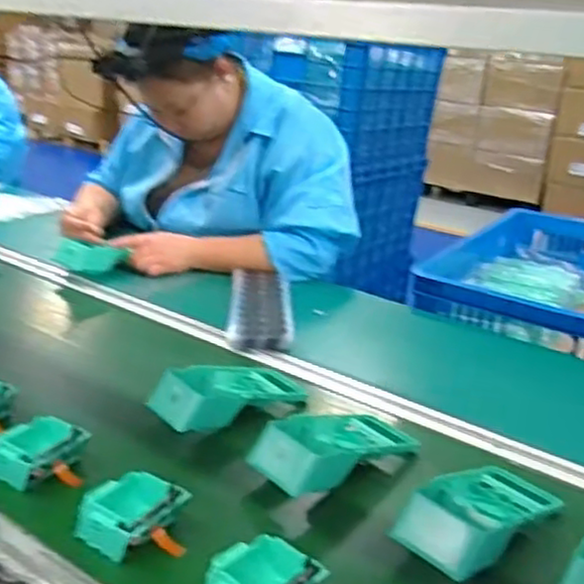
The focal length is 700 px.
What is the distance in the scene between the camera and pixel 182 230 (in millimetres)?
1346

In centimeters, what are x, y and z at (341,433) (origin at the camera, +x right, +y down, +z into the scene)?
(5.6, 16.1, 79.1)

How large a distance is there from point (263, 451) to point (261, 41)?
188.6 cm

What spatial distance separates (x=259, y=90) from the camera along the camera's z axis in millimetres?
1401

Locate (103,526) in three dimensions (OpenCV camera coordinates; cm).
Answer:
(-16.3, 20.3, 60.5)

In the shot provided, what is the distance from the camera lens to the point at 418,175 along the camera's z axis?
279.3 cm

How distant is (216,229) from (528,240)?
3.060ft

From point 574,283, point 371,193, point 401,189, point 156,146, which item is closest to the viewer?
point 156,146

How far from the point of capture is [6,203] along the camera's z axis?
1.632m

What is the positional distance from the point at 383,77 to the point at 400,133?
10.19 inches

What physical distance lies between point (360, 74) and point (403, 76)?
1.271ft

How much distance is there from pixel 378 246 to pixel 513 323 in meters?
1.414

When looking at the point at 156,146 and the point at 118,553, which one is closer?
the point at 118,553

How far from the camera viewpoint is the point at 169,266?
1.293 m

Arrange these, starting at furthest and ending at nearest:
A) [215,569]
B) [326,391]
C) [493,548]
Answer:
[326,391] > [493,548] > [215,569]

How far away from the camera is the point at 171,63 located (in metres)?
1.223

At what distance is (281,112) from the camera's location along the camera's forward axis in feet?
4.599

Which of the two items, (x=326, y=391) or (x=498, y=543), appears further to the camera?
(x=326, y=391)

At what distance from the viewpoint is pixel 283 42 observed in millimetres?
2270

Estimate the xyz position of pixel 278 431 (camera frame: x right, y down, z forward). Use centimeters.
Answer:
(-1.4, 14.4, 72.0)

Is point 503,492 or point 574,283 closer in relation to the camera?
point 503,492

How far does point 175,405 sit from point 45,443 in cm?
14.4

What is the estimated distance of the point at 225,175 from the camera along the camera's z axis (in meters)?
1.374
